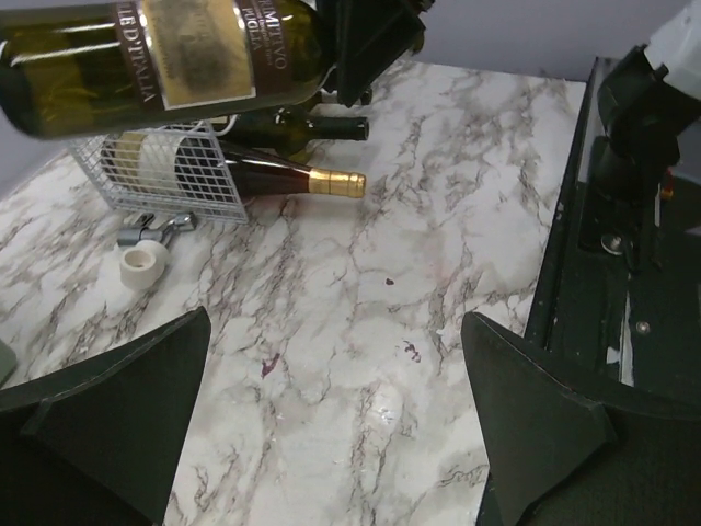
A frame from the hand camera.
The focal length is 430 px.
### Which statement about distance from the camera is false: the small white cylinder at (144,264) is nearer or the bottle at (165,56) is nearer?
The small white cylinder is nearer.

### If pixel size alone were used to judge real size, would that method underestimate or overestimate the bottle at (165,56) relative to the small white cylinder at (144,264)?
Overestimate.

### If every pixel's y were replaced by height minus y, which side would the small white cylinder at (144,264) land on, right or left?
Left.

